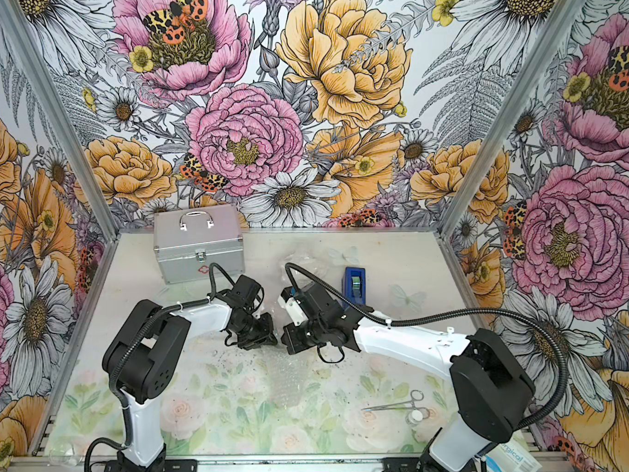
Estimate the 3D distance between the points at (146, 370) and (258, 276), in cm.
63.2
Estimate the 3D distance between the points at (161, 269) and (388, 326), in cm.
67.9
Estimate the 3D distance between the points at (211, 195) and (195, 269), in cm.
27.7
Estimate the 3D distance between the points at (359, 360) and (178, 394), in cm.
47.6
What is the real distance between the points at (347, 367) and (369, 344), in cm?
34.0
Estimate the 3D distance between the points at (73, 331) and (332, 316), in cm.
78.6
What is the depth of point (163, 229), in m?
1.026
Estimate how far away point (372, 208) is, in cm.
121.0
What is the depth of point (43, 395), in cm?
89.2
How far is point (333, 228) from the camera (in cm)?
128.5
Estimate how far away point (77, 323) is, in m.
1.053
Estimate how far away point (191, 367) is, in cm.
92.4
